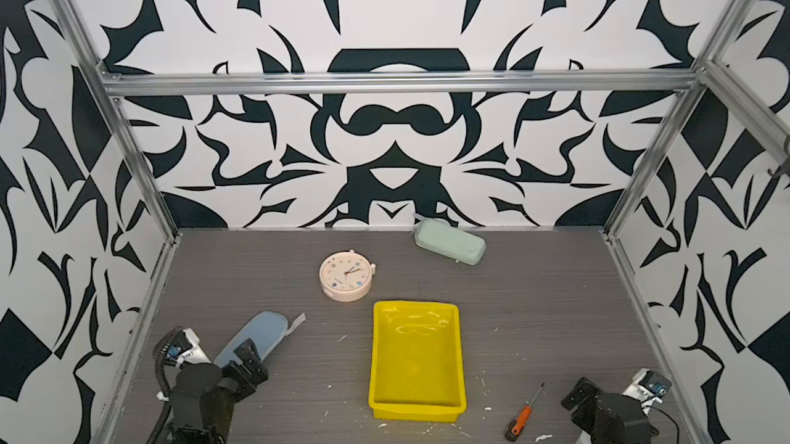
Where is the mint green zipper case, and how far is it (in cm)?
(467, 247), 117.4 cm
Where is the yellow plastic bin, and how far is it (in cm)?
(417, 364), 99.4 cm
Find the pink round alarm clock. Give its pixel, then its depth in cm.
(346, 276), 110.2 cm
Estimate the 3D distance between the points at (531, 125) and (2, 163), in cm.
100.2
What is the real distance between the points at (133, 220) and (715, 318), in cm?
127.7
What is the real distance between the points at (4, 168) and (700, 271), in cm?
127.1
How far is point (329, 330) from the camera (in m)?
1.04
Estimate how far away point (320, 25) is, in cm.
88.5
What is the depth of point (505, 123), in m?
1.05
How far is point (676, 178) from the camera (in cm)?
104.3
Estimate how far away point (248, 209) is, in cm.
122.9
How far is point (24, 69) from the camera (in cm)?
76.6
